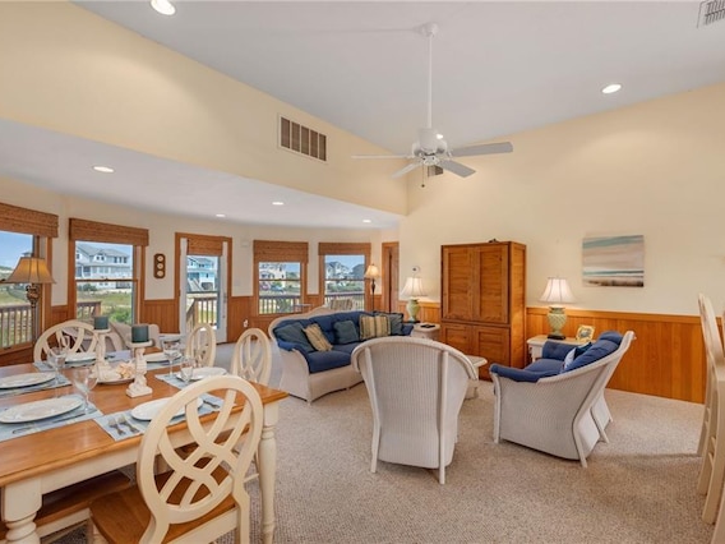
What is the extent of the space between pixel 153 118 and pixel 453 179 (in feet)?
13.8

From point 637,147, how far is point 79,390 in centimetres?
573

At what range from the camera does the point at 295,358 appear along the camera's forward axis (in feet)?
13.2

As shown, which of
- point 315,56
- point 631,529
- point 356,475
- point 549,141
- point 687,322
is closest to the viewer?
point 631,529

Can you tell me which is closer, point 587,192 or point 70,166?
point 70,166

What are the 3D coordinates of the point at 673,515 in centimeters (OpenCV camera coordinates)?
(183, 143, 209)

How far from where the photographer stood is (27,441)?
136 centimetres

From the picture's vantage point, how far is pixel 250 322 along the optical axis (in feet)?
24.9

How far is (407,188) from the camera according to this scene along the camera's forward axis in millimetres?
6214

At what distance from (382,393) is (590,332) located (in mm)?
3226

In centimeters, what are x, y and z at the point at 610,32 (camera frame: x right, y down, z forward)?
(206, -199, 296)

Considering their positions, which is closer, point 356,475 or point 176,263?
point 356,475

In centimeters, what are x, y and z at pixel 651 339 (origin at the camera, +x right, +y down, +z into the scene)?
(341, 79, 420)

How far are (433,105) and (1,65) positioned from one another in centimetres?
376

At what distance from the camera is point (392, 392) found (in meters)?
2.45

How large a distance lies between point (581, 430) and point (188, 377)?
110 inches

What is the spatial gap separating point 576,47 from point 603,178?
6.32ft

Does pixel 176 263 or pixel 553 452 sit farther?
pixel 176 263

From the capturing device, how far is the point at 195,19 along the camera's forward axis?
2.79 meters

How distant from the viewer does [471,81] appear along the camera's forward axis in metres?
3.67

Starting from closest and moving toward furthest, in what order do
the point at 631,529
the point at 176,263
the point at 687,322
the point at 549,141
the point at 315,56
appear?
the point at 631,529
the point at 315,56
the point at 687,322
the point at 549,141
the point at 176,263

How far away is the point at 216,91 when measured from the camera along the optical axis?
3.49 meters

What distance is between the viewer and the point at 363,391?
14.0 ft
